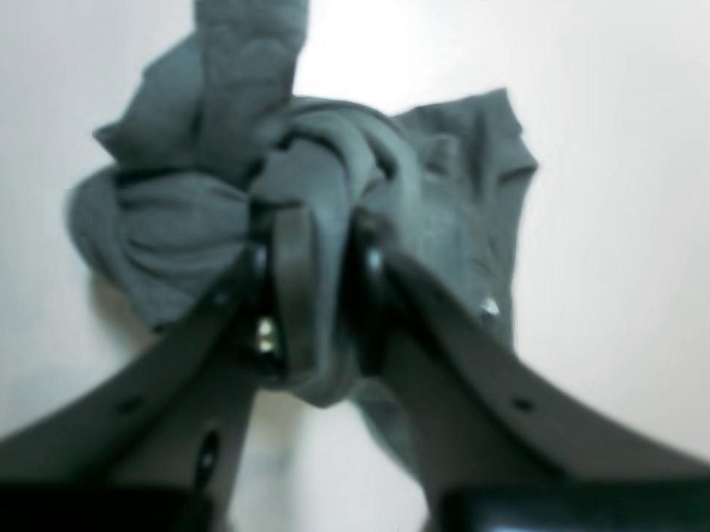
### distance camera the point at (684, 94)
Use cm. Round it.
I'd estimate 27 cm.

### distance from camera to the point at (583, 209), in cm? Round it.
About 26 cm from the camera.

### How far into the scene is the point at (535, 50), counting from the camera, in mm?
Looks like 243 mm.

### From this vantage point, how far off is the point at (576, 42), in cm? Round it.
It's 25 cm away.

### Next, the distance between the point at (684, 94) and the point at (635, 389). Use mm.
I get 193 mm.

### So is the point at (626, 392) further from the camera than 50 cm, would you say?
no

